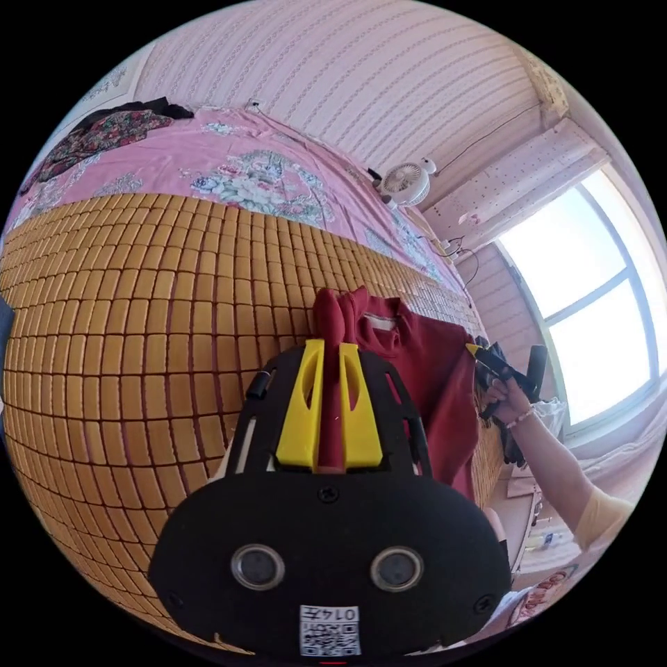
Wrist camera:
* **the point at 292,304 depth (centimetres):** 23.7
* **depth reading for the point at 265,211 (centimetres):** 27.9
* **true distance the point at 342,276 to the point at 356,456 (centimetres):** 29.7
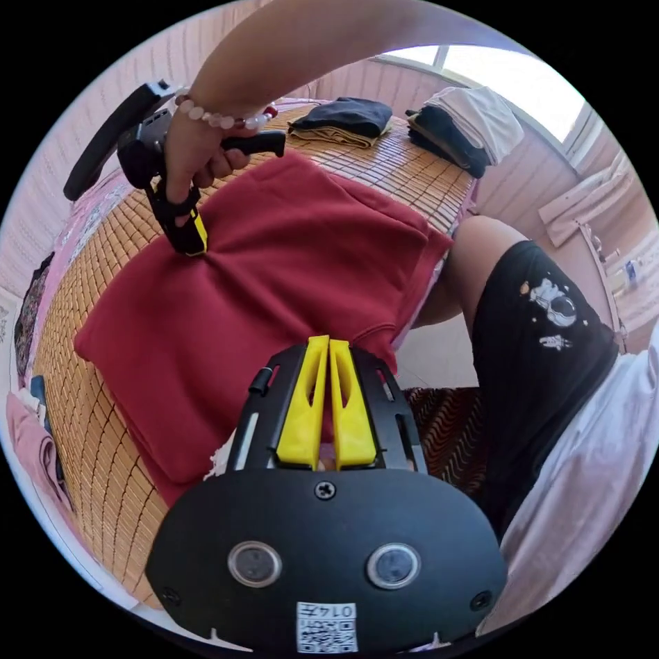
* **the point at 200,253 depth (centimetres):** 19.2
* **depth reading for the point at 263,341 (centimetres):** 17.5
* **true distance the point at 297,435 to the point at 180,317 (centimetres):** 18.9
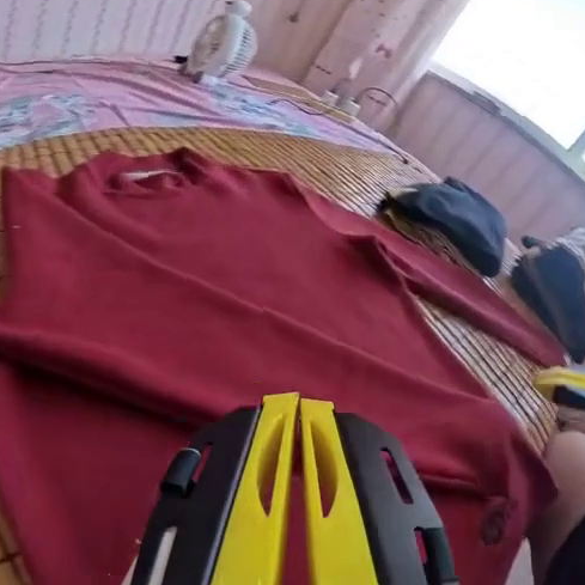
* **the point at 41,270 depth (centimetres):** 23.6
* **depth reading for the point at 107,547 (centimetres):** 12.3
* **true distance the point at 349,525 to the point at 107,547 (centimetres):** 14.7
